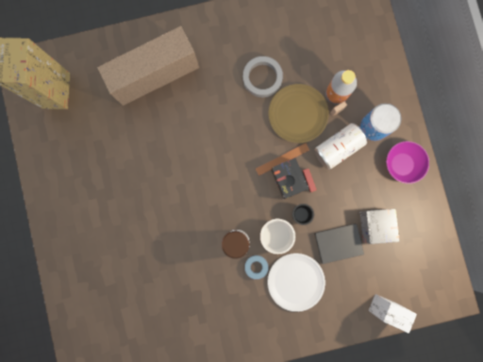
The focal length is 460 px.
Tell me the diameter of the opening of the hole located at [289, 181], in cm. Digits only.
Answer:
3.0
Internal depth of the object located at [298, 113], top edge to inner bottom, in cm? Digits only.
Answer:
1.2
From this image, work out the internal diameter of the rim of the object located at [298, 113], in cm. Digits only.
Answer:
15.3
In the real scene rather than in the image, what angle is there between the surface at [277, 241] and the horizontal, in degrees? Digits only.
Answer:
0
